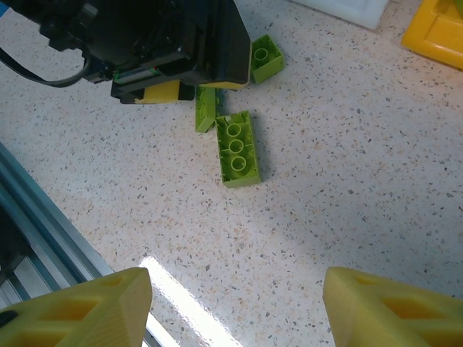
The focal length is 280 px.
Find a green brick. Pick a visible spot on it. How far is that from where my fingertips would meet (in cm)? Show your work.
Where the fingertips would meet: at (236, 281), depth ≈ 9.3 cm
Green brick: at (235, 135), depth ≈ 25.0 cm
Forward = object depth - fingertip depth = 25.0 - 9.3 = 15.7 cm
Right of the fingertips ≈ 0.1 cm
Down from the fingertips ≈ -7.1 cm
Straight-line distance = √(forward² + right² + down²) = √(15.7² + 0.1² + (-7.1)²) = 17.2 cm
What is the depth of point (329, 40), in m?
0.28
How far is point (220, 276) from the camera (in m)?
0.24
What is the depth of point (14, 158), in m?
0.34
